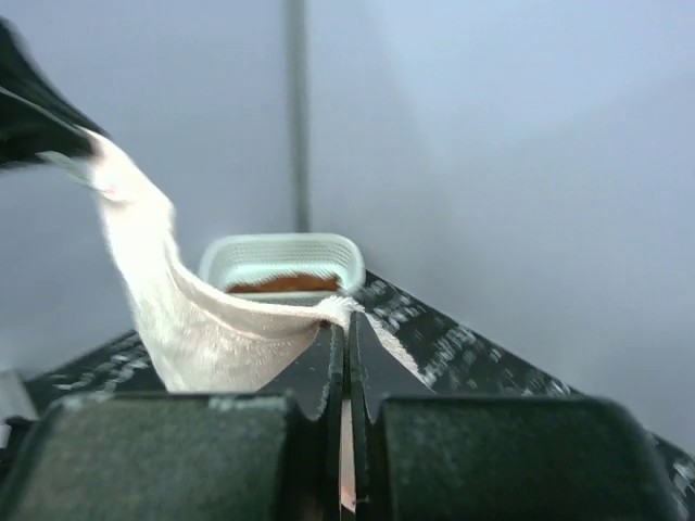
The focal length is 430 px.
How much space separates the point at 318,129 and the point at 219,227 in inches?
13.19

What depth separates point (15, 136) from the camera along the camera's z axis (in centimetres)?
29.1

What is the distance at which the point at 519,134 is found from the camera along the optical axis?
2.281 feet

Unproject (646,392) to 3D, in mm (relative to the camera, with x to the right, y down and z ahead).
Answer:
(509, 220, 726)

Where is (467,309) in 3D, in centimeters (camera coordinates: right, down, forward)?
(25.3, 9.8, 93.0)

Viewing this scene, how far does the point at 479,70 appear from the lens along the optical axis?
0.696 metres

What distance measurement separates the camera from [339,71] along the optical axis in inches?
35.45

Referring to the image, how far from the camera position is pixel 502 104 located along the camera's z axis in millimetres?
693

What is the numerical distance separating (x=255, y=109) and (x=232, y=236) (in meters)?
0.308

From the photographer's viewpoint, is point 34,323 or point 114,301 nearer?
point 34,323

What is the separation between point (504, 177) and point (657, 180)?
22.6 centimetres

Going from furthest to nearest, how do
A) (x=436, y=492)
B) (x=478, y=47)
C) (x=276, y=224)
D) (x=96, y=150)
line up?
(x=276, y=224), (x=478, y=47), (x=96, y=150), (x=436, y=492)

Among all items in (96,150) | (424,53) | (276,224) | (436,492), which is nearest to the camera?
(436,492)

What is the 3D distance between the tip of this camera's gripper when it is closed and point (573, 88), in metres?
0.631

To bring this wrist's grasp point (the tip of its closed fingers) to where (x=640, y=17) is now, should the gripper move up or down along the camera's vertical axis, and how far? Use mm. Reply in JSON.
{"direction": "up", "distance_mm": 333}

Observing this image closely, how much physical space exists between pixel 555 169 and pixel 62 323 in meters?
0.964

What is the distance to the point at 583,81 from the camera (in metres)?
0.602

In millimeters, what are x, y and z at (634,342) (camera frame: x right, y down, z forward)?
(473, 129, 704)

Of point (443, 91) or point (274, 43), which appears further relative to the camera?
point (274, 43)

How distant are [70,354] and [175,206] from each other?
36.9 cm

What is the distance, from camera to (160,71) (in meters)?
0.771

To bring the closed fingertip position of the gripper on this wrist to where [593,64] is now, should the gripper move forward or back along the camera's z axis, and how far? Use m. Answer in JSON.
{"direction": "forward", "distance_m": 0.436}

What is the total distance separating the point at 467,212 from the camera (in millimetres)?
826

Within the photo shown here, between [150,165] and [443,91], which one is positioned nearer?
[443,91]

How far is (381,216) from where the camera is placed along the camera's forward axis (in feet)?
3.263

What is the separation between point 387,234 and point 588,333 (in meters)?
0.466

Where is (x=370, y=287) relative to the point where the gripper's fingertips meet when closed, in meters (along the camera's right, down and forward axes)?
(0.048, 0.034, 0.901)
